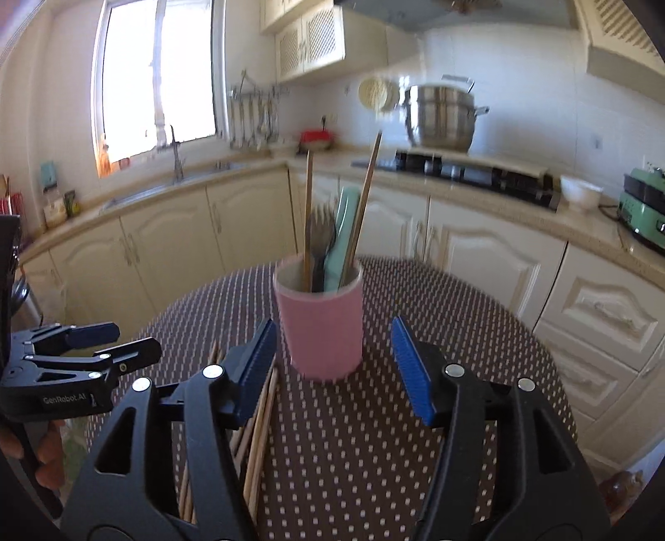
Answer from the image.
Query: Point to the round table, then give the depth in m.
Result: (478, 333), 0.272 m
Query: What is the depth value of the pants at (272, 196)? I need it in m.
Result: I'd need a view that shows the pants, and this one doesn't.
Query: Find the distance between the surface at (387, 373) and the surface at (202, 144). I need it in m.
Result: Approximately 1.666 m
Query: Checking: how far is the pale green handle from my camera right now? I need it in m.
Result: Approximately 0.236 m
Query: Give me the depth of the surface at (217, 99). I need it in m.
Result: Approximately 1.358 m
Query: The pink cup is it farther from camera than the surface at (158, 294)? (Y/N)
Result: N
